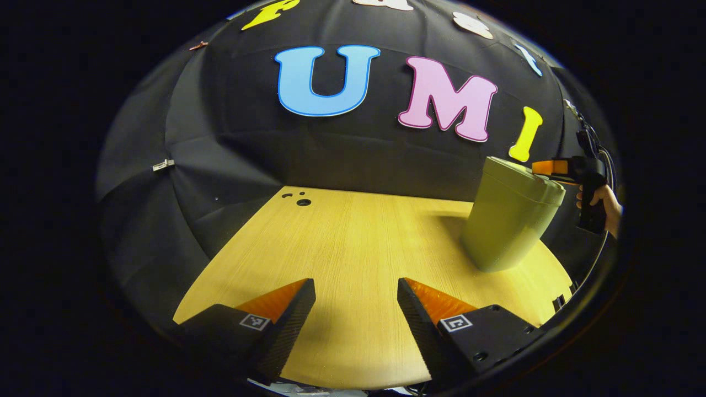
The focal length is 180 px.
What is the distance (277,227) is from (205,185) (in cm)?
42.2

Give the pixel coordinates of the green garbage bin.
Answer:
[511, 220]

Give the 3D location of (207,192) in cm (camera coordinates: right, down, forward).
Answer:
(-60.5, -5.3, 54.3)

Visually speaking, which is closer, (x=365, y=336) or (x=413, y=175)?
(x=365, y=336)

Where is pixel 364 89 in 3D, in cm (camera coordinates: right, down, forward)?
(3.0, -38.9, 42.4)

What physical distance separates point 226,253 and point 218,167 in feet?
1.397

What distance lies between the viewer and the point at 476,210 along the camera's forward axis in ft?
1.334

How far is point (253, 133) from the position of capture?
516mm

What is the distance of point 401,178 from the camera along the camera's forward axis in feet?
2.085

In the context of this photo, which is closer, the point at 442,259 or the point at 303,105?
the point at 442,259

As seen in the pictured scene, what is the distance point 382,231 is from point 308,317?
1.107 ft

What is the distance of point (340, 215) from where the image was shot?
0.566 m

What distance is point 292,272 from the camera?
33.7cm

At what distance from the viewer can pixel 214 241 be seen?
0.593 meters

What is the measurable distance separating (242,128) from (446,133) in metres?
0.722

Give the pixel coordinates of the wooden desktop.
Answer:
(353, 248)

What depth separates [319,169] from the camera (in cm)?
62.8

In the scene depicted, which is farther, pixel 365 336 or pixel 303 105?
pixel 303 105

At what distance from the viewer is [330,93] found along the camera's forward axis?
0.434 metres
